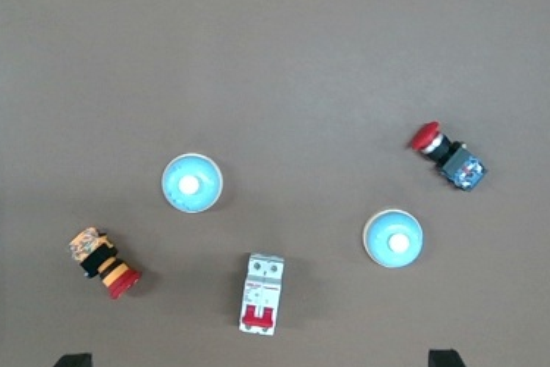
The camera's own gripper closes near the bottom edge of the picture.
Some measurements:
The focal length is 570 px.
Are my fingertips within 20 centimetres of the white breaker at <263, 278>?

Nope.

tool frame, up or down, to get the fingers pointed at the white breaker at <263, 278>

Down.

